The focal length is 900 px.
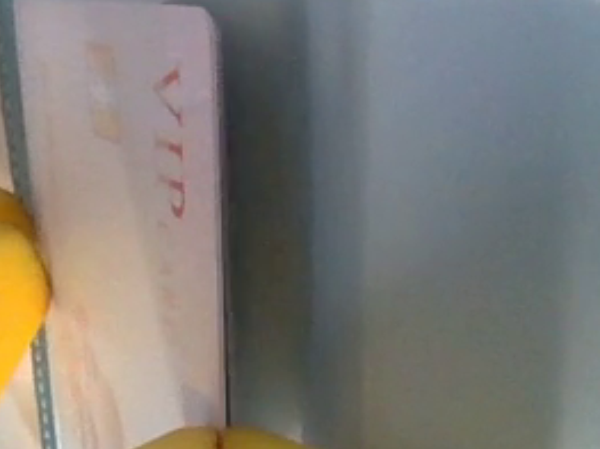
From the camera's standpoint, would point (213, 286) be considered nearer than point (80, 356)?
Yes

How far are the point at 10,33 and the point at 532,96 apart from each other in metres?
0.093

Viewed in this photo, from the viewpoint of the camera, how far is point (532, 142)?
77 millimetres

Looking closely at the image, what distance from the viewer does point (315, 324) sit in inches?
4.06

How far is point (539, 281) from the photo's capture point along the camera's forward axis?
0.262ft

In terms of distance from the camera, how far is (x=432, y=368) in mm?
92

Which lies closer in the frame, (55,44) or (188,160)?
(188,160)

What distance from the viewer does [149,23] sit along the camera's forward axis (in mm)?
89

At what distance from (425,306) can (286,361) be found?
2.5 cm

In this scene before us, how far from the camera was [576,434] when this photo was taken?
81mm

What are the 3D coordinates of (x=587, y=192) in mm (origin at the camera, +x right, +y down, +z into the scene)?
(23, -3, 74)

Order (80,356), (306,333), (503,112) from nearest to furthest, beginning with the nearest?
(503,112), (306,333), (80,356)

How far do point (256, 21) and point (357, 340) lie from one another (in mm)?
36

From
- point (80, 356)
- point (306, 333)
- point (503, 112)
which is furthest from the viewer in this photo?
point (80, 356)

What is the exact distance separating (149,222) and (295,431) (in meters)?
0.032

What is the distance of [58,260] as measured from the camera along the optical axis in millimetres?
130

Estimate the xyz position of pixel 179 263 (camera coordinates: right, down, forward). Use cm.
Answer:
(-1.3, 0.4, 9.7)

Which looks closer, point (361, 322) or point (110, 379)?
point (361, 322)

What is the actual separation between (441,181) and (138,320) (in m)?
0.044

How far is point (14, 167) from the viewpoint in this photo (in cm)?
14.2

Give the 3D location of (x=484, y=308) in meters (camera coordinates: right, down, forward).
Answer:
(0.017, 0.007, 0.085)

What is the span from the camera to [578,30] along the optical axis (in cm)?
7.1
